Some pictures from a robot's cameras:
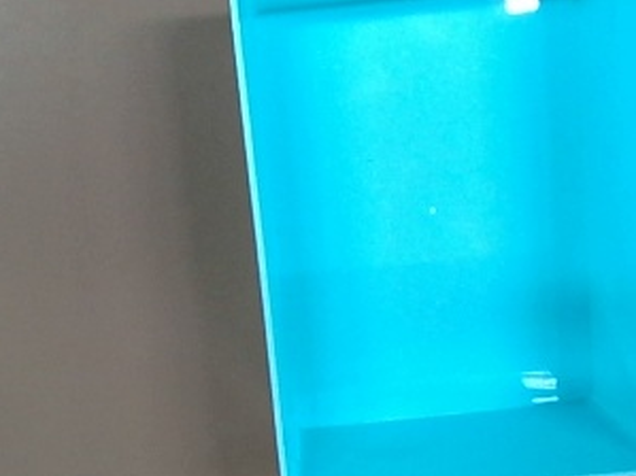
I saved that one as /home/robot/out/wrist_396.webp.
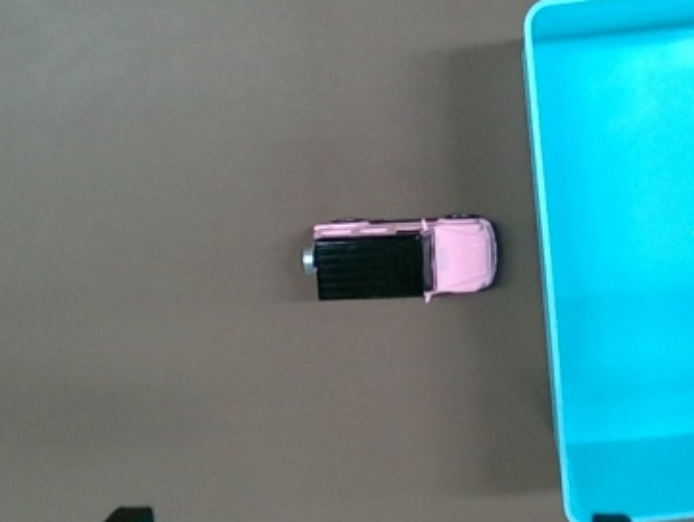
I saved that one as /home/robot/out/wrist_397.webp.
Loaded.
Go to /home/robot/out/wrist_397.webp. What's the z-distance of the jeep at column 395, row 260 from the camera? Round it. 0.49 metres
